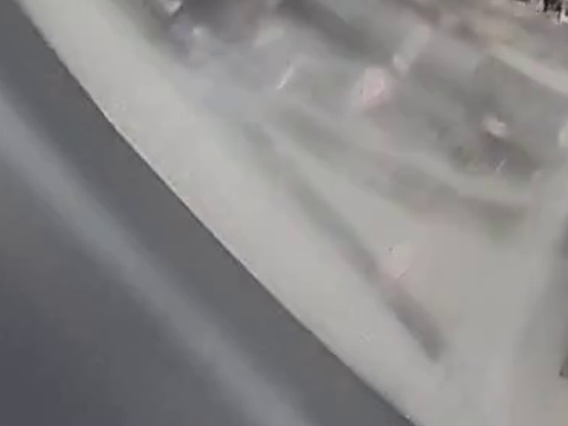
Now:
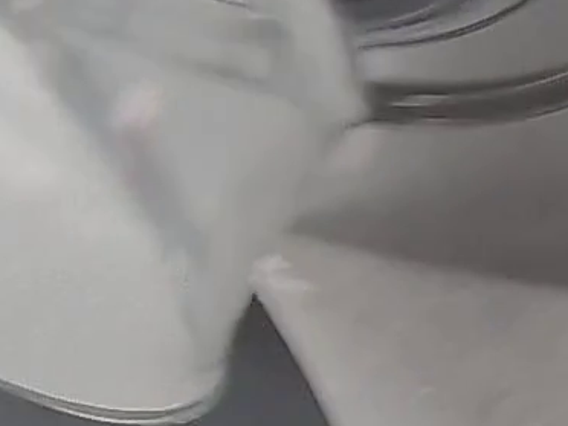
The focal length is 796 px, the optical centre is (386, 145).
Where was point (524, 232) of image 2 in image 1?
out of view
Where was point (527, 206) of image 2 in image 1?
out of view
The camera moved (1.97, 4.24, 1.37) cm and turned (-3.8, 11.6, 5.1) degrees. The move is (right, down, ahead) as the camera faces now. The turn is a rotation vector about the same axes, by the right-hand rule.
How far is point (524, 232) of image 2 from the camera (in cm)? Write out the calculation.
In image 1: out of view, so can't triangulate
Estimated depth ≈ 48.8 cm
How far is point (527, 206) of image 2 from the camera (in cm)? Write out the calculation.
In image 1: out of view, so can't triangulate
Estimated depth ≈ 45.2 cm
